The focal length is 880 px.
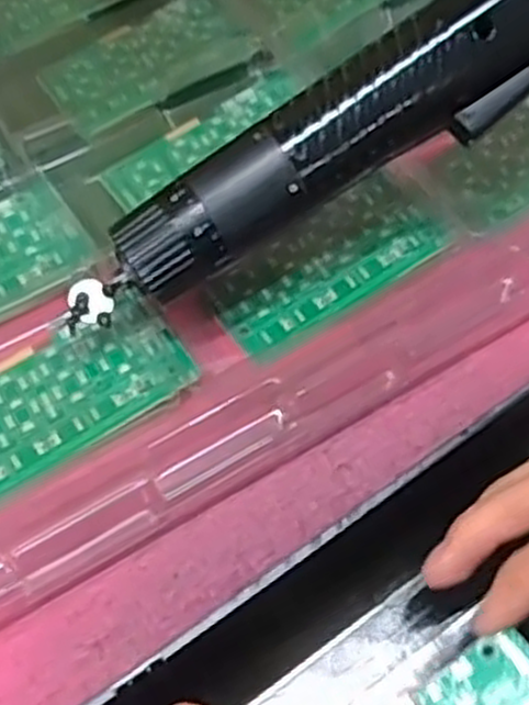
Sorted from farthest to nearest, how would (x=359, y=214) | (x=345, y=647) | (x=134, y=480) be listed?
(x=359, y=214), (x=134, y=480), (x=345, y=647)

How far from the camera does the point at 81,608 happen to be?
0.904 ft

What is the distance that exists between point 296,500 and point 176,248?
0.093 metres

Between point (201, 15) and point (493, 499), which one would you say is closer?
point (493, 499)

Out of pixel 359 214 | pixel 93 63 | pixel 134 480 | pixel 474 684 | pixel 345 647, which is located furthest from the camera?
pixel 93 63

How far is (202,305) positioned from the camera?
336 mm

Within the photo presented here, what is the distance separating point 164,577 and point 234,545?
0.025 meters

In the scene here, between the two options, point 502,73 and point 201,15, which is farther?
point 201,15

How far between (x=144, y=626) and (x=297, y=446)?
81 millimetres

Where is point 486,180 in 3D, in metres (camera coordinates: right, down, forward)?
(0.092, -0.071, 0.371)

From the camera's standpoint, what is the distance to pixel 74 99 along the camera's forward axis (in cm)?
40.3

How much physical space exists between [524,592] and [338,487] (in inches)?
3.42

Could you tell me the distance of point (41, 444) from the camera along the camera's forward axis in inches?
11.91

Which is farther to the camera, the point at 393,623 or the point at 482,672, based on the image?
the point at 393,623

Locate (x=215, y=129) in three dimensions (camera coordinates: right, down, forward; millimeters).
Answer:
(-20, -94, 385)

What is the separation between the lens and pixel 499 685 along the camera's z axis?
0.744 ft

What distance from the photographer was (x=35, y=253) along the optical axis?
1.138 ft

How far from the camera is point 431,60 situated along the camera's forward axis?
292 millimetres

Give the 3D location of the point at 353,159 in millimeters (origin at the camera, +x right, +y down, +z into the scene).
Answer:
(30, -63, 296)

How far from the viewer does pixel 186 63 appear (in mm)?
410

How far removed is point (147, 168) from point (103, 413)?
0.121 metres

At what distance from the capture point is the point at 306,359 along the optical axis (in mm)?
322

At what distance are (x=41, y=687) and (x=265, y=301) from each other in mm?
158
